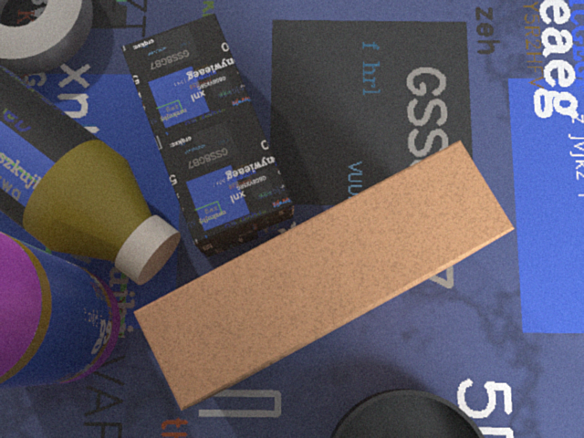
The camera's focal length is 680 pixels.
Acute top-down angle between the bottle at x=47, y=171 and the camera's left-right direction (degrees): 37 deg
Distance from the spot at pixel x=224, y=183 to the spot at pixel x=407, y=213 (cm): 9 centimeters
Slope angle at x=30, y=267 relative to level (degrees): 90 deg
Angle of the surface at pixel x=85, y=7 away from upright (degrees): 1 deg
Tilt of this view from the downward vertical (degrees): 12 deg
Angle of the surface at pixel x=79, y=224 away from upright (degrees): 53 deg
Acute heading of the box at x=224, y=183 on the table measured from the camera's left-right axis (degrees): 68 deg
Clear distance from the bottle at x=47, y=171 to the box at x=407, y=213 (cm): 2 centimeters
